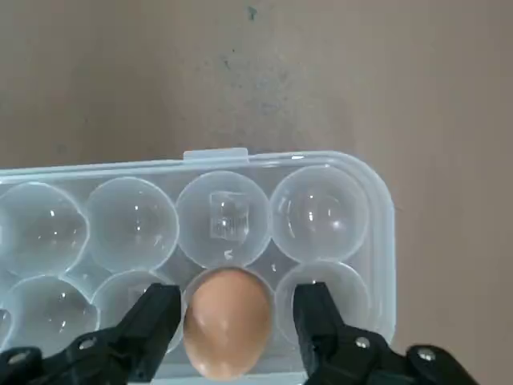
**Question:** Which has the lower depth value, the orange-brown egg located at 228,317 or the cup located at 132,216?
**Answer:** The orange-brown egg.

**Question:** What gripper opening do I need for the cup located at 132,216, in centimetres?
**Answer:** Approximately 4.6 cm.

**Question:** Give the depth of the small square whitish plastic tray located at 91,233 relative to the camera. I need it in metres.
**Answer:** Approximately 0.161 m.

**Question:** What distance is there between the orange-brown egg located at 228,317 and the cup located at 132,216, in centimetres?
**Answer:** Approximately 7.5 cm.

